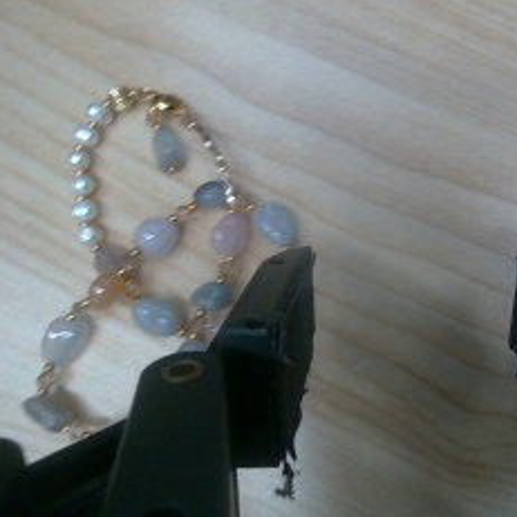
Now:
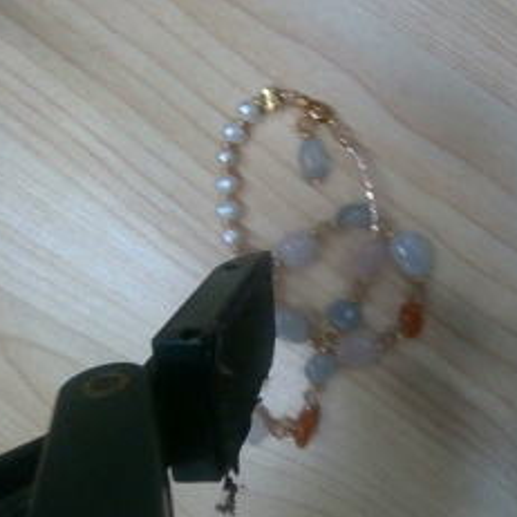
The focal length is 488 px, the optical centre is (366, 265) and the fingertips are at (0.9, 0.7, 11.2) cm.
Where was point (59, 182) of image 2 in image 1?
out of view
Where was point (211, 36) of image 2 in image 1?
[61, 54]
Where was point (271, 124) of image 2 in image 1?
[126, 124]
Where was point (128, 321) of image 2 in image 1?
out of view
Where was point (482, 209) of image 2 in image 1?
[343, 171]
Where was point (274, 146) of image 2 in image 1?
[130, 145]
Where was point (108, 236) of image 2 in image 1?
out of view
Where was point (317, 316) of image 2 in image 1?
[183, 303]
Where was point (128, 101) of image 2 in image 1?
out of view
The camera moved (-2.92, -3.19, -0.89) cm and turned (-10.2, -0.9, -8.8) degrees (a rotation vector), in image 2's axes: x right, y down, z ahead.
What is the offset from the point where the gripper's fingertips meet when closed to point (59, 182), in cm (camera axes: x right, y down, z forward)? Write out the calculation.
Same point in image 1: out of view, so can't triangulate
Depth ≈ 13.2 cm
Right of the camera = (x − centre x) × depth / focal length = (59 − 366) × 13.2 / 488 = -8.3 cm
Down from the camera = (y − centre y) × depth / focal length = (182 − 265) × 13.2 / 488 = -2.2 cm
Offset = (right, down, depth) − fingertips = (-8.3, -2.2, 13.2) − (0.9, 0.7, 11.2) = (-9.2, -2.9, 2.0) cm
If I closed now, would that point be between the fingertips? no
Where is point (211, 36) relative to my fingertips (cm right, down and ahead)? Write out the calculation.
Same point in image 1: (61, 54)
Lens distortion: small
With the camera's turn undone = (61, 54) rotated by (10.2, 0.9, 8.8) degrees = (85, -106)
Parallax in y = -106 − 36 = -142 px
Pixels from centre = -106 − 265 = -371 px
Depth = (focal length × move down − pixels from centre × move ahead) / parallax = (488 × (-3.19) − (-371) × (-0.89)) / (-142) = (-1556.72 − 330.19) / (-142) = -1886.91 / (-142) = 13.3 cm
Right of the camera = (x − centre x) × depth / focal length = (211 − 366) × 13.3 / 488 = -4.2 cm
Down from the camera = (y − centre y) × depth / focal length = (36 − 265) × 13.3 / 488 = -6.2 cm
Offset = (right, down, depth) − fingertips = (-4.2, -6.2, 13.3) − (0.9, 0.7, 11.2) = (-5.1, -6.9, 2.1) cm
If I closed now, would that point be between the fingertips? no
